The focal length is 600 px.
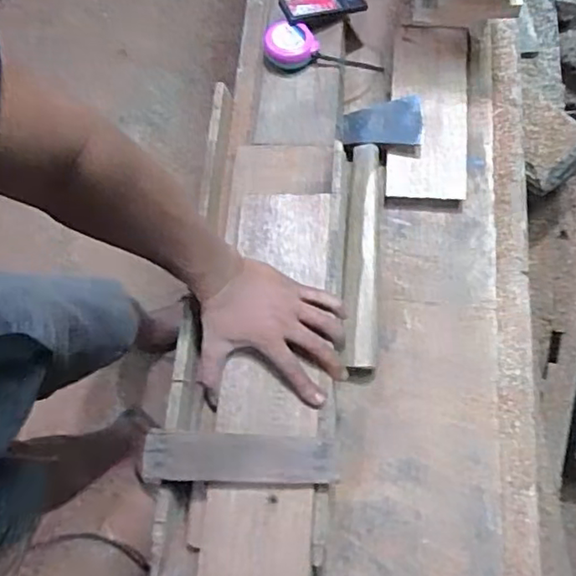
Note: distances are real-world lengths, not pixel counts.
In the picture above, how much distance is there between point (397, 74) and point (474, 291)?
33.3cm

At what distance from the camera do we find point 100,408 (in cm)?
145.0

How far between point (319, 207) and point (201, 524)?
0.353 m

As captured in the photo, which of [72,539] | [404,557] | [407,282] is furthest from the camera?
[72,539]

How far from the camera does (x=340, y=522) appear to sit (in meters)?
0.702

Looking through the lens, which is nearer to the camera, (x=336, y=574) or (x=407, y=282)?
(x=336, y=574)

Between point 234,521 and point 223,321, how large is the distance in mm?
196

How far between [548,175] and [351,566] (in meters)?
0.647

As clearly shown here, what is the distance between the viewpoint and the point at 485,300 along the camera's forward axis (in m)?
0.738

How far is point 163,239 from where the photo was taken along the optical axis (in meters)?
0.539

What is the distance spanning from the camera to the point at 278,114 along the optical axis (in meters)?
0.780

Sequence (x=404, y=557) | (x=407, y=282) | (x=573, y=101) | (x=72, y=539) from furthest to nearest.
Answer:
(x=72, y=539) → (x=573, y=101) → (x=407, y=282) → (x=404, y=557)

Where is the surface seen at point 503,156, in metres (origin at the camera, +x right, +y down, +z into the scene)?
(0.307, -0.189, 0.801)

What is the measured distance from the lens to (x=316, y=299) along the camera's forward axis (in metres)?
0.652

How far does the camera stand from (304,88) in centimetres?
78.2

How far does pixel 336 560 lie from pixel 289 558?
0.328 feet

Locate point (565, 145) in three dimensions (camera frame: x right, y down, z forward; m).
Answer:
(0.459, -0.237, 0.917)

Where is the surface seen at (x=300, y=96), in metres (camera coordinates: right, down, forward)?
(0.020, -0.258, 0.779)

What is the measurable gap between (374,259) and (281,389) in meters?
0.202

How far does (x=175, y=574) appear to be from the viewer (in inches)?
26.67

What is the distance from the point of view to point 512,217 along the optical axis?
2.527 feet

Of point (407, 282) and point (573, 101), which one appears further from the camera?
point (573, 101)
